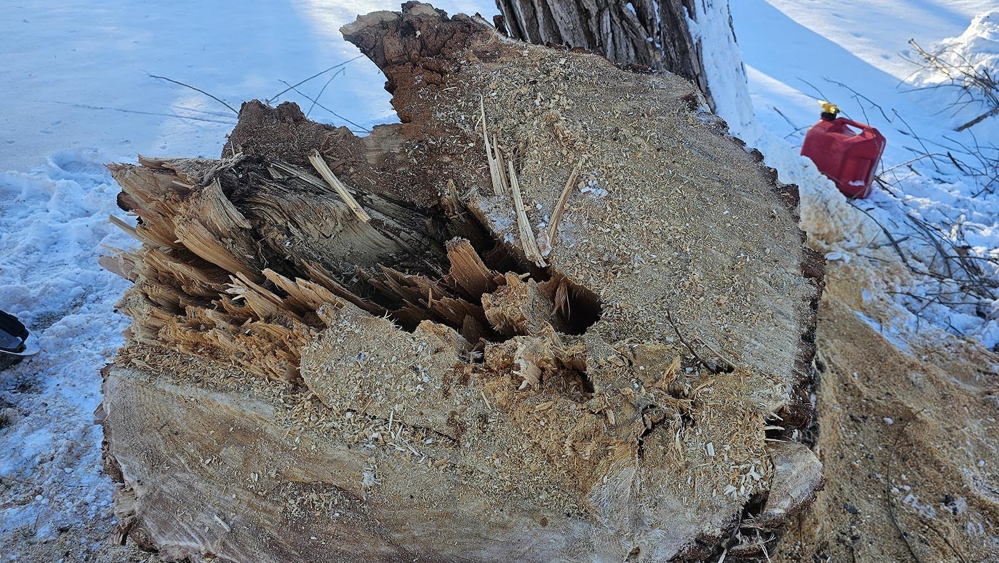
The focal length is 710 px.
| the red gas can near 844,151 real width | 0.23 m |
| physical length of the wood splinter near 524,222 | 0.17 m |
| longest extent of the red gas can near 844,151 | 0.34 m |
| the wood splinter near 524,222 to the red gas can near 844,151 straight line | 1.62 m |
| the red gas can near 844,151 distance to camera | 2.29 m |
